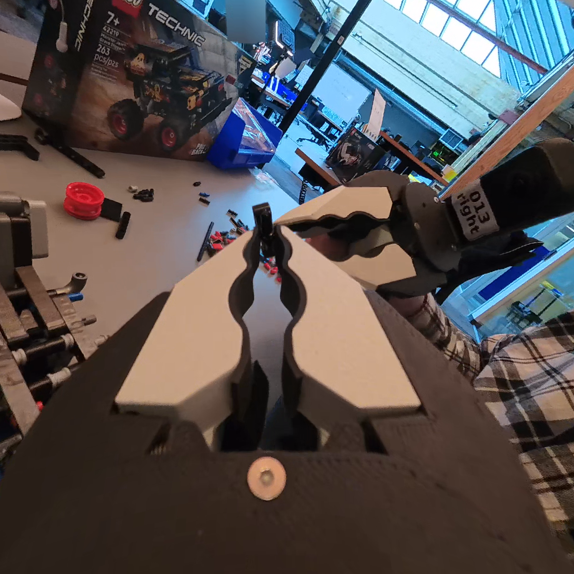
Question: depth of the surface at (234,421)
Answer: 22.4cm or so.

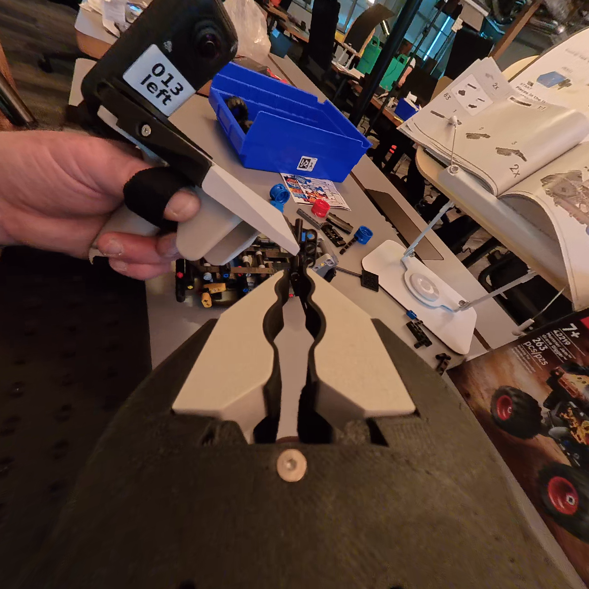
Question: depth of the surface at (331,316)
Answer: 9.6cm or so.

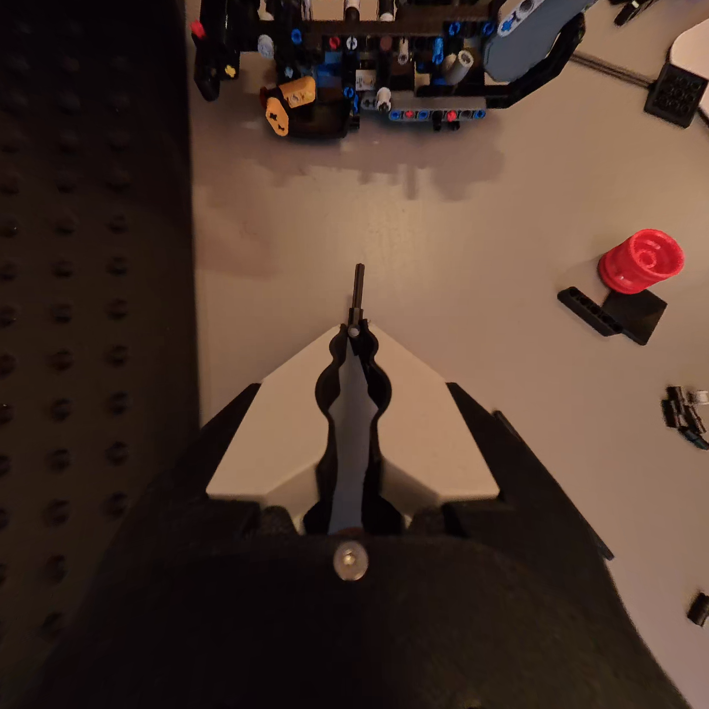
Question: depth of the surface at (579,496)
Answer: 16.5cm or so.

